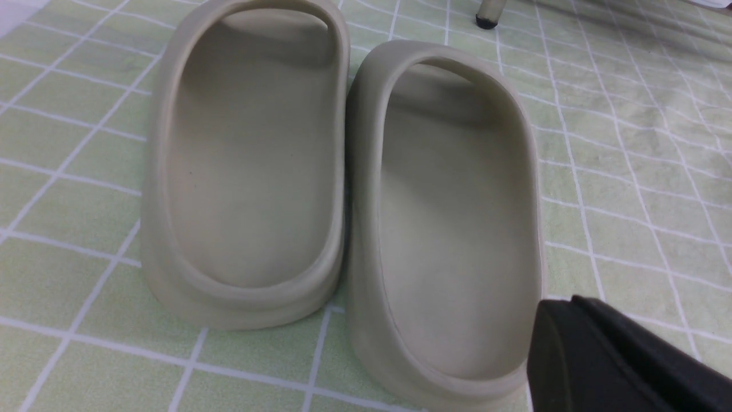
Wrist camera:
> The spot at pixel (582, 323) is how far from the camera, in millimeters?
104 millimeters.
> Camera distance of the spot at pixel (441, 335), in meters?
0.217 meters.
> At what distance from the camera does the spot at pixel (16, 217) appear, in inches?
9.1 inches.
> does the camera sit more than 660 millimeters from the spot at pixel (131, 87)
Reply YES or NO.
NO.
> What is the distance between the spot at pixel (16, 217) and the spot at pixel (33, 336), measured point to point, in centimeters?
6.4 centimeters.
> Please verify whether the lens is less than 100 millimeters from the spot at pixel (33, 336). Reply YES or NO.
NO.
